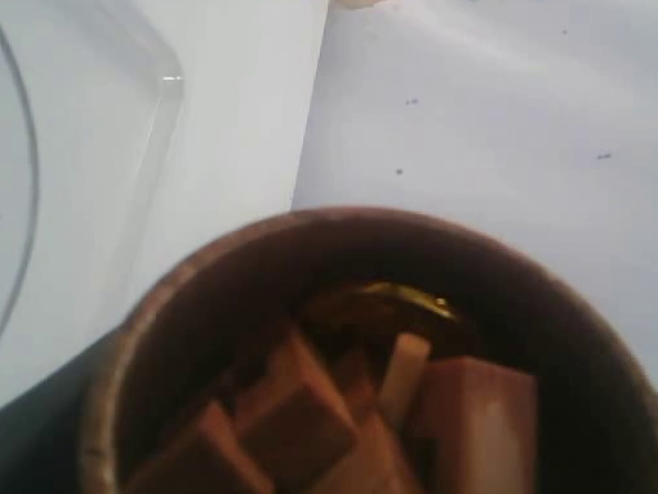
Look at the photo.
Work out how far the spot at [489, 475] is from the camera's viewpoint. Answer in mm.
74 mm
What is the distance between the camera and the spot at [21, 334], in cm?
29.2 cm
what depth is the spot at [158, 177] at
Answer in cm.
37.9 cm
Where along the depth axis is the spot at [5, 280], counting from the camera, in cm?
28.2 cm
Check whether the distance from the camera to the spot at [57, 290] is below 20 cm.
no
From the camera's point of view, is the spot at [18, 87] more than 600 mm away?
no
